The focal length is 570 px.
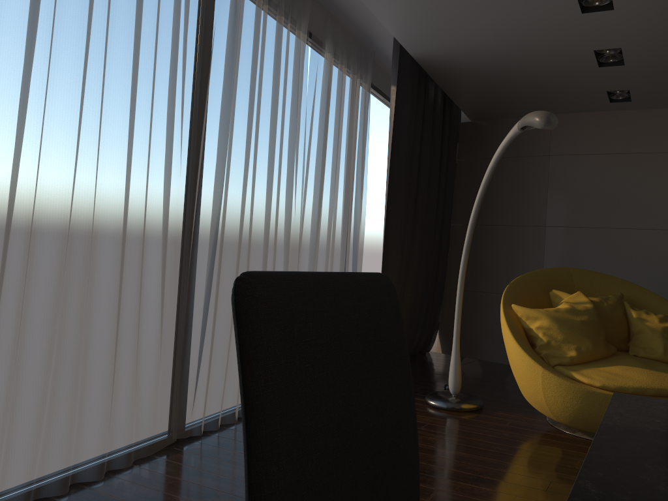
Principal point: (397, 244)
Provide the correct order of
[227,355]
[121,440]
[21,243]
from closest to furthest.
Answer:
[21,243], [121,440], [227,355]

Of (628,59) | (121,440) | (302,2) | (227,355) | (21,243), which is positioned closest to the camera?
(21,243)

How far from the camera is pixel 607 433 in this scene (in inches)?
31.9

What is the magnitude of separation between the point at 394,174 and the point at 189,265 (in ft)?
6.76

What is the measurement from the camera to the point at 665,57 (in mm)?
3978

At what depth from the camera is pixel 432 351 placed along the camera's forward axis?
246 inches

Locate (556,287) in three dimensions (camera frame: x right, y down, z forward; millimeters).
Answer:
(1137, 304, 4105)

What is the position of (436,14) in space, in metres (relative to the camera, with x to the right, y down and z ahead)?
(0.24, -1.41, 3.53)

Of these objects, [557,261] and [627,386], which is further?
[557,261]

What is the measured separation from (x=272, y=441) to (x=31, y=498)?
205cm

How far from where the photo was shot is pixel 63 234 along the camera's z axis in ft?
6.93

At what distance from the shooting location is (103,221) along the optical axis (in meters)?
2.35

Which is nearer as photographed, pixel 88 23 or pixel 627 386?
pixel 88 23

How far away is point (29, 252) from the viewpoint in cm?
207

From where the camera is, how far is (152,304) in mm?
2590

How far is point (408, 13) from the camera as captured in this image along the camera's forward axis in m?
3.53

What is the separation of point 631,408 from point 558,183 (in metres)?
4.82

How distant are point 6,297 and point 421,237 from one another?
11.5 feet

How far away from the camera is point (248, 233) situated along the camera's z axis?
3271mm

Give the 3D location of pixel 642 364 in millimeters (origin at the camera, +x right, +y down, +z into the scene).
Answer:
(1476, 718, 3447)

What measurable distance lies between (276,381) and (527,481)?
237 centimetres

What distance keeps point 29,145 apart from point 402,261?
10.4ft

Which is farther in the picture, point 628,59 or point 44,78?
point 628,59
